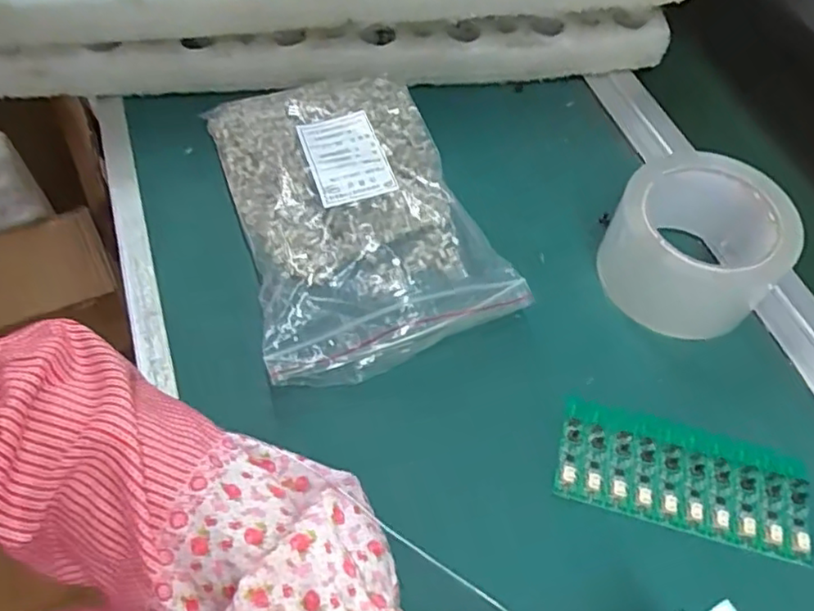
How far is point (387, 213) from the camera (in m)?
0.413
